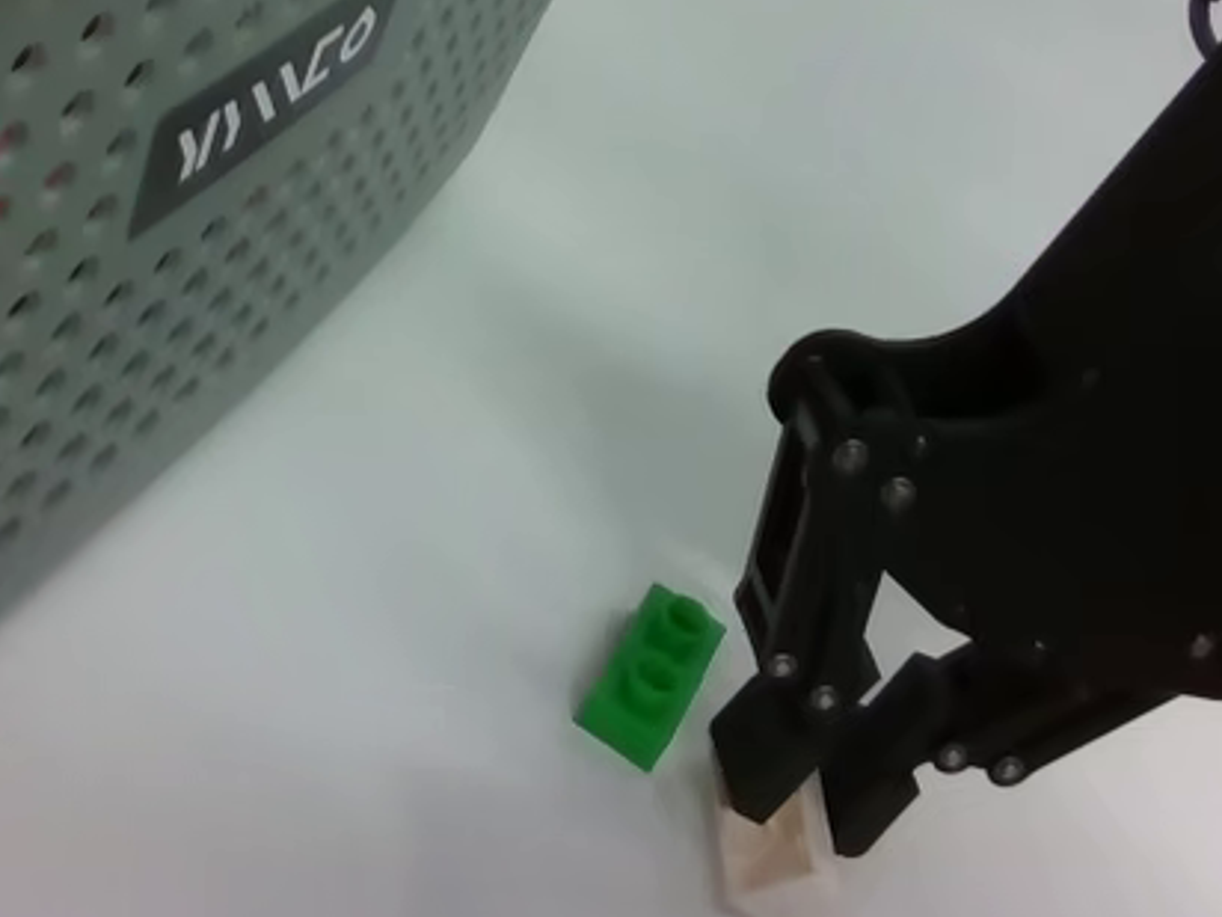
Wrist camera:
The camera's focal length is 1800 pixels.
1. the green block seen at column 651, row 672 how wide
It's about 0.016 meters across.
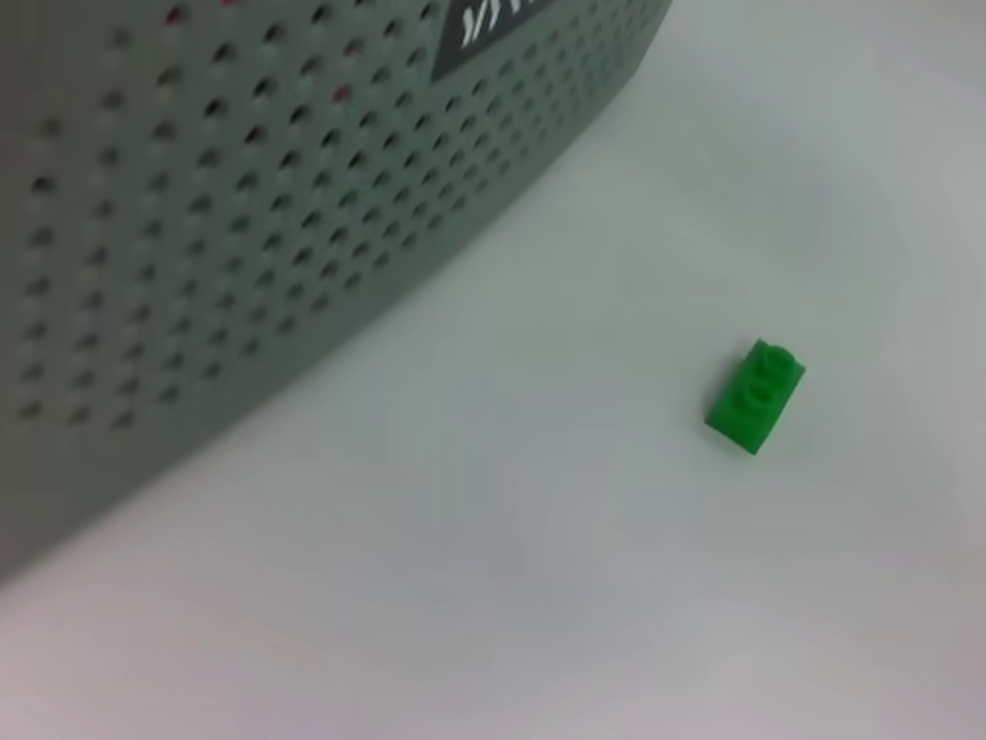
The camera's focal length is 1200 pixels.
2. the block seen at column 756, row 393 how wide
It's about 0.016 meters across.
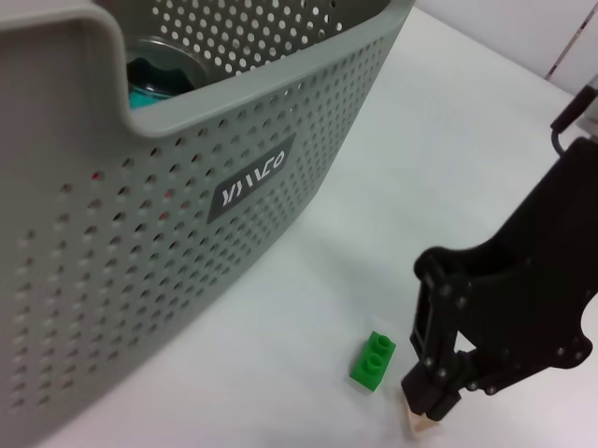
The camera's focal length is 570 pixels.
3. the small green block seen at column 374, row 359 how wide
It's about 0.016 meters across.
